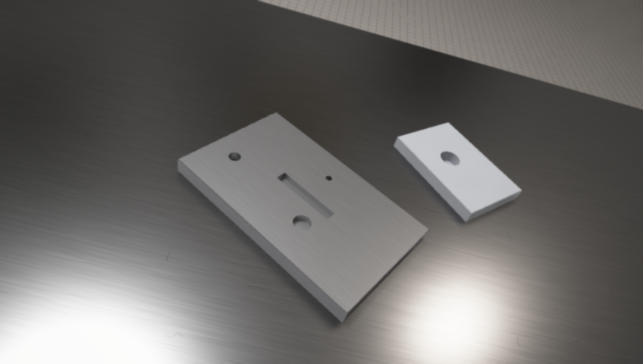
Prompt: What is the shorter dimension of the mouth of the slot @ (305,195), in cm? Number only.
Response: 0.8

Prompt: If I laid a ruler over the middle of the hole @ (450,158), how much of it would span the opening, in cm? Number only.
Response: 1.6

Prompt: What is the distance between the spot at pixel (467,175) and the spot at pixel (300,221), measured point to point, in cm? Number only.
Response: 14.3

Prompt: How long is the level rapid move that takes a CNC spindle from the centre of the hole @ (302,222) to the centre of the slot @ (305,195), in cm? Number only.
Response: 2.3

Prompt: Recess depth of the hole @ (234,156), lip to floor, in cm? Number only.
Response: 0.6

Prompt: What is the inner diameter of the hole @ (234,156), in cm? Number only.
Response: 0.8

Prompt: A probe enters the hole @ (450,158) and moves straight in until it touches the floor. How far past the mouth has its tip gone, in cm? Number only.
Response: 0.9

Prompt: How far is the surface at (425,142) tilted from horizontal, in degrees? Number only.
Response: 0

